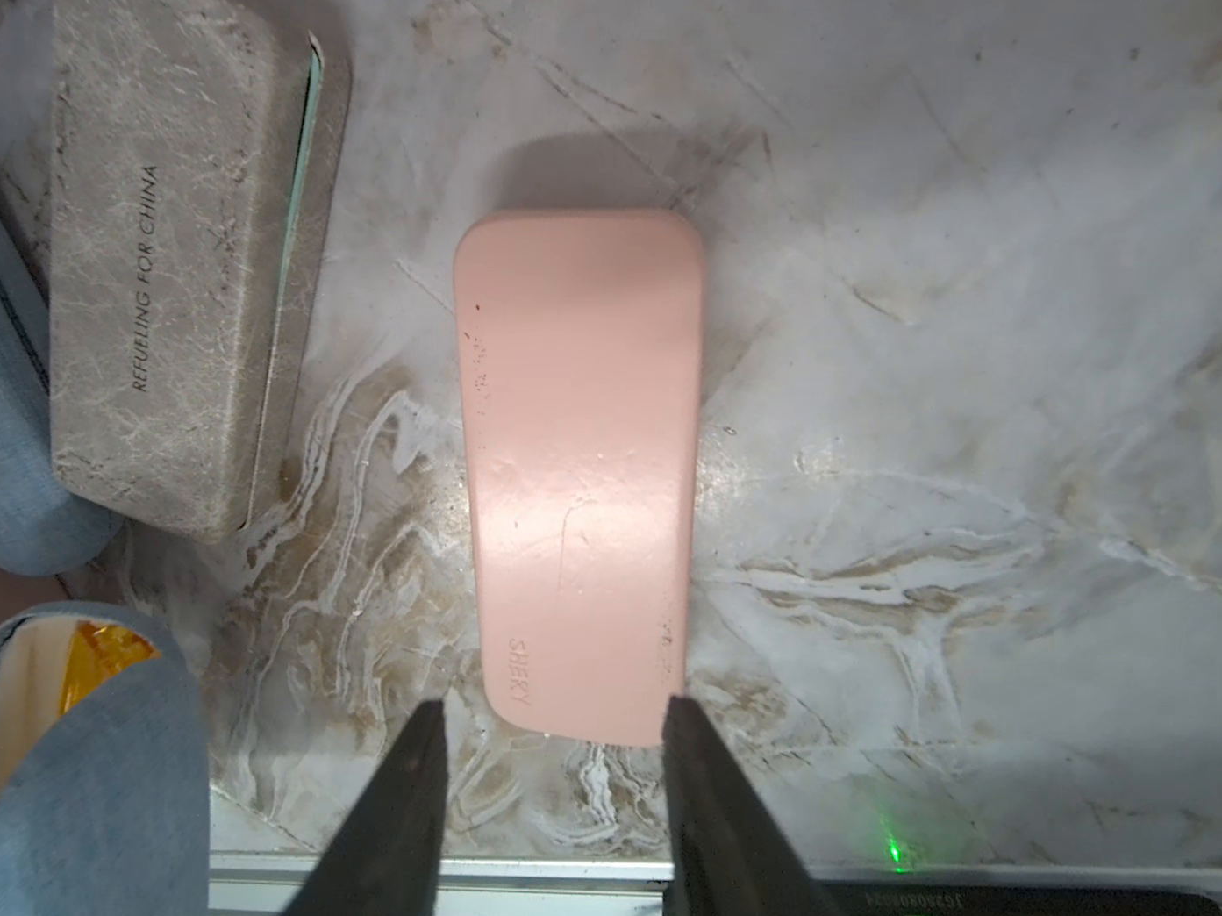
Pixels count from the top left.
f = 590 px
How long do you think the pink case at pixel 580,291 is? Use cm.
15.9
